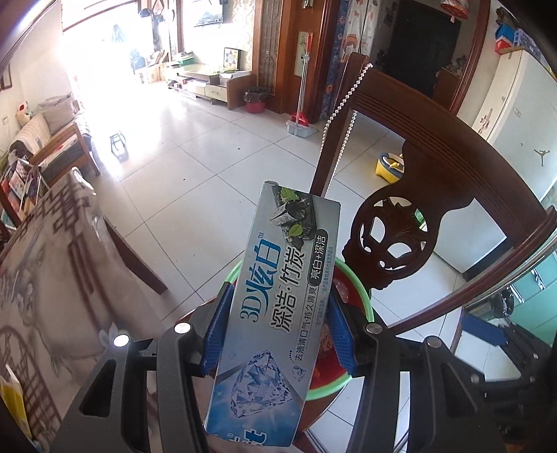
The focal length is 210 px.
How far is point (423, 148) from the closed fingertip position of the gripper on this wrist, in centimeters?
29.3

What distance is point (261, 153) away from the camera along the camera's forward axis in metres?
1.595

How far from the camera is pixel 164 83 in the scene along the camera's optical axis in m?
2.894

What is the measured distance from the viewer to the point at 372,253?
0.403 metres

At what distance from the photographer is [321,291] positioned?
0.341 ft

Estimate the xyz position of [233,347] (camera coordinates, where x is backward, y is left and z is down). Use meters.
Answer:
(-0.088, 0.021, 0.052)

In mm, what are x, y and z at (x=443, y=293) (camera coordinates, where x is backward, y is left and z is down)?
(-1037, -1056, 374)

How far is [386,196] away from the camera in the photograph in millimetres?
333

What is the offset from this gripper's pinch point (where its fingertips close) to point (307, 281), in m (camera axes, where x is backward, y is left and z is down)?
(0.026, -0.015, -0.012)

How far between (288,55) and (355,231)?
1984mm

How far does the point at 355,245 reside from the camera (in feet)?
1.409

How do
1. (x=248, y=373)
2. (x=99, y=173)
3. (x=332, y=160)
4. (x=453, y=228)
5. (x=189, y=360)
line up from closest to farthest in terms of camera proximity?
(x=189, y=360) → (x=248, y=373) → (x=332, y=160) → (x=453, y=228) → (x=99, y=173)

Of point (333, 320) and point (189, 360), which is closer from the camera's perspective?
point (189, 360)

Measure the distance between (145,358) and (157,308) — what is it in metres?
1.032

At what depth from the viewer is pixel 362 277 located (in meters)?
0.445

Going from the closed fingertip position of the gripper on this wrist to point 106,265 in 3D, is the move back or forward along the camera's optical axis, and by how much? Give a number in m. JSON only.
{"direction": "forward", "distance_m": 0.101}

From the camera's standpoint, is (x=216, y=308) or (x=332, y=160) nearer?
(x=216, y=308)

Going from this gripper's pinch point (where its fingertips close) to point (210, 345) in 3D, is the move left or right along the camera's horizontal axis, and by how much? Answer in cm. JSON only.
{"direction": "left", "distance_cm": 2.6}

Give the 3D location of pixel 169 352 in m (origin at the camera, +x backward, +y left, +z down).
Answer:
(-0.060, 0.039, 0.041)

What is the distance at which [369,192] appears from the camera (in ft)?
4.769

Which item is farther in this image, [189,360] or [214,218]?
[214,218]

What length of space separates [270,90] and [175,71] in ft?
5.773

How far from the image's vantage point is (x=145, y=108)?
7.150 ft

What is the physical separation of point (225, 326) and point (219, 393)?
0.114 feet

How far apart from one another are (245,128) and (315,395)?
203.3 centimetres

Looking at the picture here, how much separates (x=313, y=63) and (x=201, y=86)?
4.806 ft

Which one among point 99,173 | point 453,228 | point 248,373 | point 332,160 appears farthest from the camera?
point 99,173
